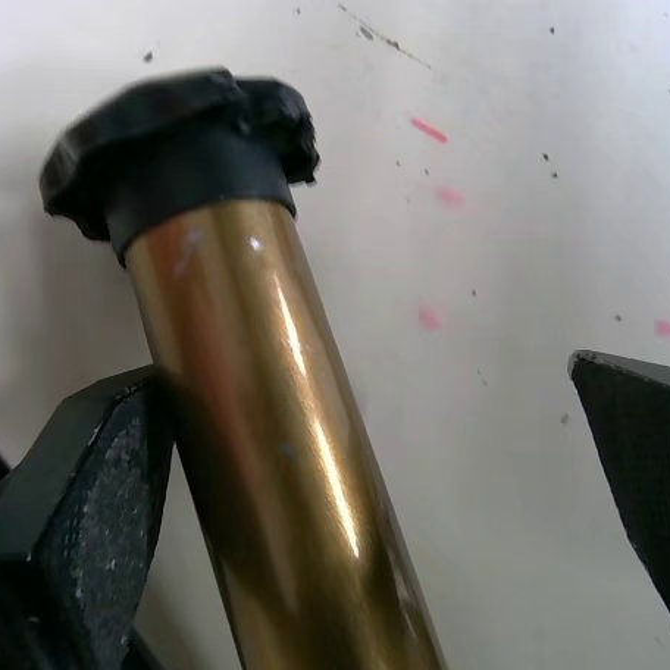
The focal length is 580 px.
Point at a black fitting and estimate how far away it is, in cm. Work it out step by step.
Pixel: (179, 144)
Opposite edges: (43, 196), (311, 123)
Size in the image = √((311 − 43)² + (196 − 123)²) = 278 px
True size ≈ 4.3 cm
Distance from the camera = focal length × true size ÷ size in the image = 580 × 4.3 ÷ 278 = 9.0 cm
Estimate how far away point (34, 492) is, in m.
0.060
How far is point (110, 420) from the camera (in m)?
0.072
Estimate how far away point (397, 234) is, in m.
0.133
